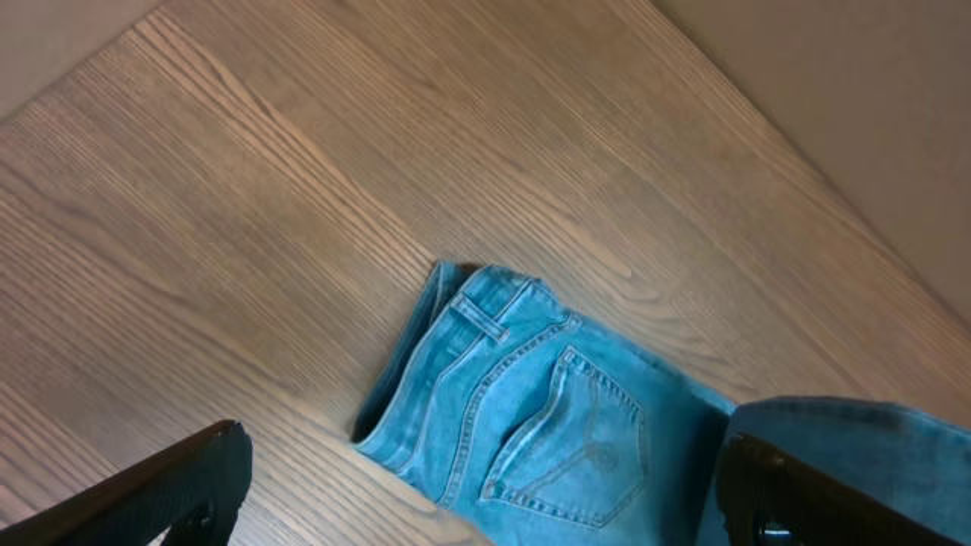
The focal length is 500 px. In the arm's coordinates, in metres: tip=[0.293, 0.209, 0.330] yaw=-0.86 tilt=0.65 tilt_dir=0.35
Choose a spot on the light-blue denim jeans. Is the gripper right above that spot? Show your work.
Light-blue denim jeans: pixel (534, 422)
Going straight down, the gripper lands at: (381, 369)
Offset right in the image ≈ 0.131 m
Offset up in the image ≈ -0.044 m
Image right, in the arm's axes = (cos(yaw), sin(yaw)) = (cos(-0.86), sin(-0.86)) = (0.652, -0.758)
Image up, in the arm's axes = (-sin(yaw), cos(yaw)) = (0.758, 0.652)
Move = offset right × image right + offset up × image up = 0.131 × (0.652, -0.758) + (-0.044) × (0.758, 0.652) = (0.052, -0.128) m
Goal = tip + move = (0.293, 0.209) + (0.052, -0.128) = (0.345, 0.081) m
Distance to move = √(0.052² + (-0.128)²) = 0.138 m
Lined up (within 0.02 m)? 0.138 ≥ 0.02, so no
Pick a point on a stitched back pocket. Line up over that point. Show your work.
Stitched back pocket: pixel (568, 464)
Going straight down, the gripper lands at: (381, 369)
Offset right in the image ≈ 0.162 m
Offset up in the image ≈ -0.081 m
Image right, in the arm's axes = (cos(yaw), sin(yaw)) = (cos(-0.86), sin(-0.86)) = (0.652, -0.758)
Image up, in the arm's axes = (-sin(yaw), cos(yaw)) = (0.758, 0.652)
Move = offset right × image right + offset up × image up = 0.162 × (0.652, -0.758) + (-0.081) × (0.758, 0.652) = (0.044, -0.176) m
Goal = tip + move = (0.293, 0.209) + (0.044, -0.176) = (0.337, 0.033) m
Distance to move = √(0.044² + (-0.176)²) = 0.181 m
Lined up before the move (within 0.02 m)? 0.181 ≥ 0.02, so no
